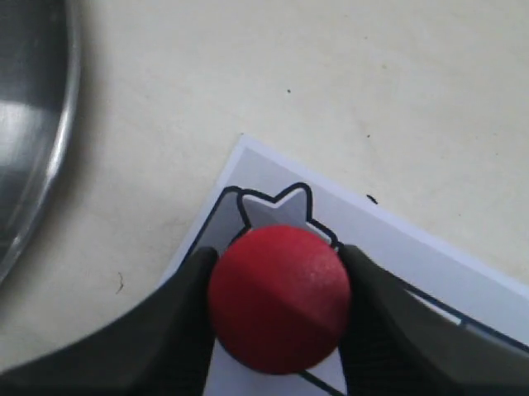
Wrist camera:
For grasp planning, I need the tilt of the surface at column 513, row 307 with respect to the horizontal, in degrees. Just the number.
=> 0
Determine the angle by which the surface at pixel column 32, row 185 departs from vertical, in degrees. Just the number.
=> 61
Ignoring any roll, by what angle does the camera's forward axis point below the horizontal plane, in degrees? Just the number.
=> 85
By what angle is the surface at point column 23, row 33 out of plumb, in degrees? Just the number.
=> 77
